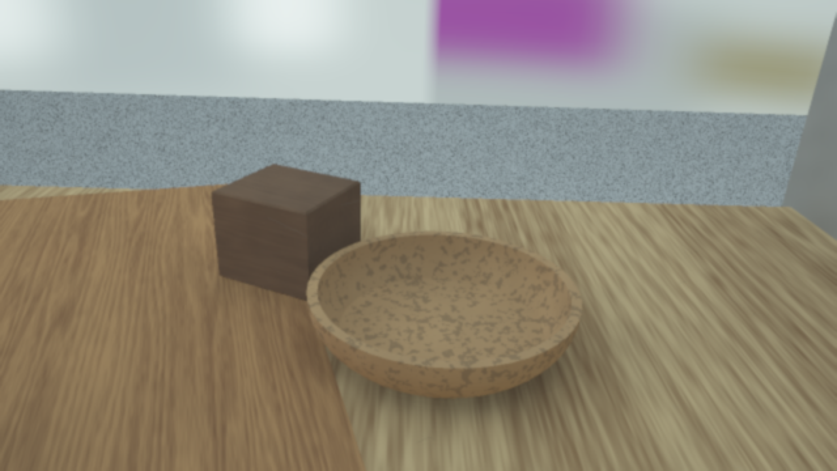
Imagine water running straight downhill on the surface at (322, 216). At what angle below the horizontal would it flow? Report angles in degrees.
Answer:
90 degrees
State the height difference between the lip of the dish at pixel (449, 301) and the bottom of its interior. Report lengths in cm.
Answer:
2.2 cm
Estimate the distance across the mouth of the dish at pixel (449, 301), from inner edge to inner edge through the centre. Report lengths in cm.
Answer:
12.1 cm
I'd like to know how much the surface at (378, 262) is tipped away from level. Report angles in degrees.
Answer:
66 degrees
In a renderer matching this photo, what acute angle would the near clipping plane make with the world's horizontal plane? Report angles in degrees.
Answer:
65 degrees
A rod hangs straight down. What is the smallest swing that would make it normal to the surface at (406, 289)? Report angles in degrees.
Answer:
0 degrees
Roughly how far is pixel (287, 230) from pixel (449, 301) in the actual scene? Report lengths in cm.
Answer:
9.2 cm
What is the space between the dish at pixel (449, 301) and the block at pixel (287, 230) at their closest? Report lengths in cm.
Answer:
0.9 cm
